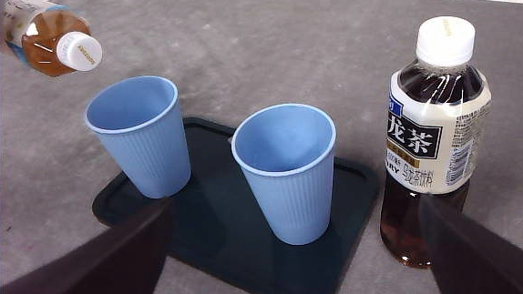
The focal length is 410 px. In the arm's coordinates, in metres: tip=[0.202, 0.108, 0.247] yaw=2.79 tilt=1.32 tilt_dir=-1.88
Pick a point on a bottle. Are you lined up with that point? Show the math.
Bottle: pixel (439, 98)
Where the gripper would land, going straight down: below the picture
Error right in the picture ≈ 0.074 m
Error up in the picture ≈ 0.112 m
Picture right, in the arm's axes = (cos(yaw), sin(yaw)) = (cos(2.79), sin(2.79)) = (-0.939, 0.344)
Picture up, in the arm's axes = (-sin(yaw), cos(yaw)) = (-0.344, -0.939)
Move = error right * picture right + error up * picture up = 0.074 * (-0.939, 0.344) + 0.112 * (-0.344, -0.939) = (-0.108, -0.080) m
Target = tip + move = (0.202, 0.108) + (-0.108, -0.080) = (0.094, 0.028) m
Length of the move = sqrt((-0.108)^2 + (-0.080)^2) = 0.134 m
Lined up (within 0.02 m)? 0.134 >= 0.02, so no
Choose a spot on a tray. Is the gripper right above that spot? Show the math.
Tray: pixel (225, 238)
Where the gripper would land, going straight down: below the picture
Error right in the picture ≈ -0.099 m
Error up in the picture ≈ 0.156 m
Picture right, in the arm's axes = (cos(yaw), sin(yaw)) = (cos(2.79), sin(2.79)) = (-0.939, 0.344)
Picture up, in the arm's axes = (-sin(yaw), cos(yaw)) = (-0.344, -0.939)
Move = error right * picture right + error up * picture up = -0.099 * (-0.939, 0.344) + 0.156 * (-0.344, -0.939) = (0.039, -0.181) m
Target = tip + move = (0.202, 0.108) + (0.039, -0.181) = (0.241, -0.073) m
Length of the move = sqrt(0.039^2 + (-0.181)^2) = 0.185 m
Lined up (within 0.02 m)? 0.185 >= 0.02, so no
